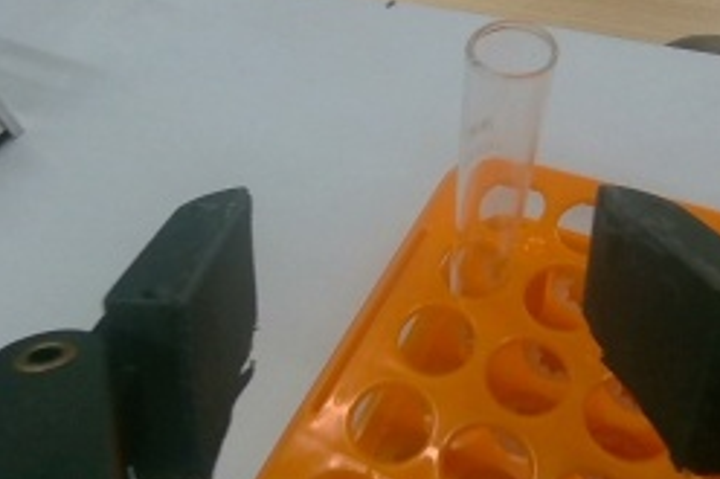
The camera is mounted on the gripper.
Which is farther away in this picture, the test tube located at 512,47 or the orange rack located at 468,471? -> The orange rack
